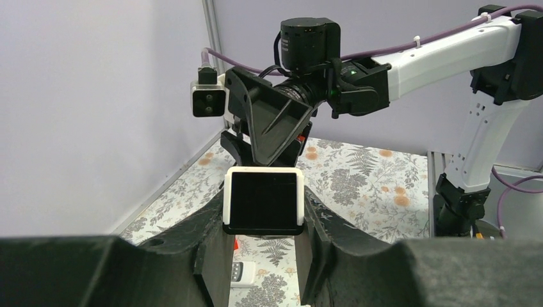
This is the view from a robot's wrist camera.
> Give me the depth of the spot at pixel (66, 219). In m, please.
I'd say 0.592 m.
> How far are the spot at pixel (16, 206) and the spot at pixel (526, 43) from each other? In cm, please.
That's roughly 85.5 cm.
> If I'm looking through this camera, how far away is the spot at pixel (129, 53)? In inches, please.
Close to 26.3 in.
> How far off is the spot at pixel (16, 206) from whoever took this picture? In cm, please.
I'd estimate 50.4 cm.
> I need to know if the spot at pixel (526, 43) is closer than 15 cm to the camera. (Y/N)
N.
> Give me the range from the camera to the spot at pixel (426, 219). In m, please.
Somewhere near 0.665 m.
